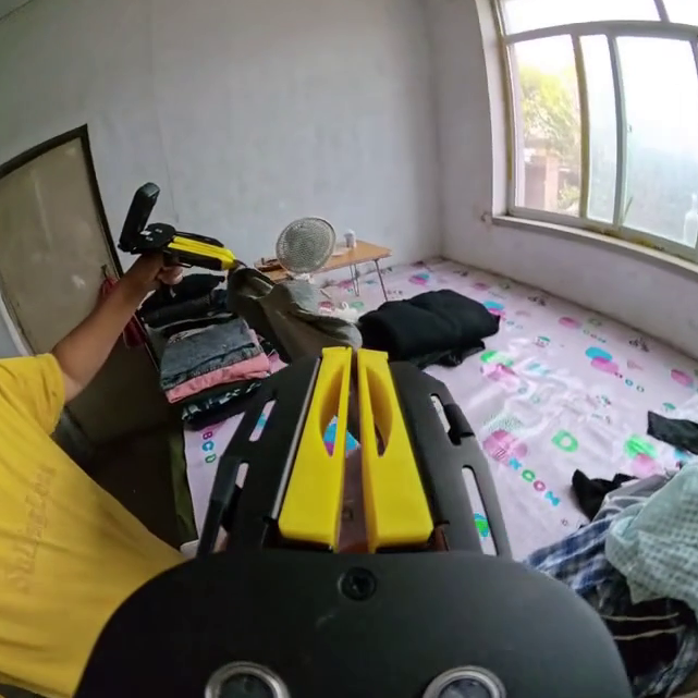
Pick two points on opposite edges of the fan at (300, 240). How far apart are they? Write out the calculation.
Physical size ≈ 21.5 cm
Edges: (286, 226), (324, 264)
Size in the image = sqrt((324 - 286)^2 + (264 - 226)^2) = 54 px
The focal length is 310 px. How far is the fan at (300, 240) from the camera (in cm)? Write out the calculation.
Depth = focal length * physical size / size in the image = 310 * 21.5 / 54 = 123.4 cm
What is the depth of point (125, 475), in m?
1.65
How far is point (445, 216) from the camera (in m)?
2.24
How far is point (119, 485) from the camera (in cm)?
157.8
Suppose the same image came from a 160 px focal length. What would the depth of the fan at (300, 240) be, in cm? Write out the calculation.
Depth = focal length * physical size / size in the image = 160 * 21.5 / 54 = 63.7 cm
